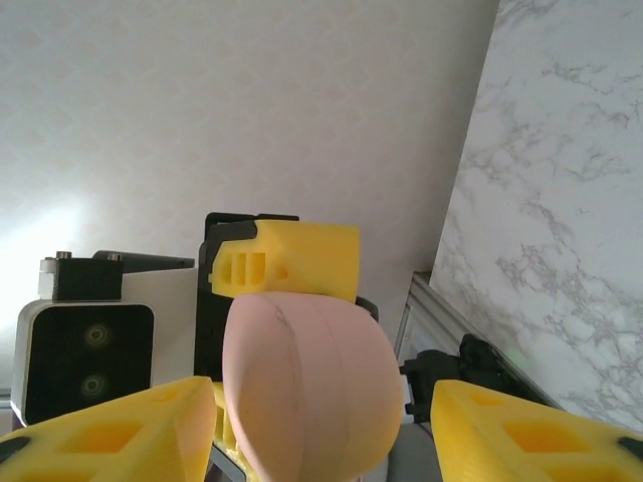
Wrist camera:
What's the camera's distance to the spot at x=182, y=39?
0.585 m.

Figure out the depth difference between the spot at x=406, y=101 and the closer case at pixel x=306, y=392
0.625 m.

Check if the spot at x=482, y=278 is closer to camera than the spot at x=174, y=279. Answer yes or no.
No.

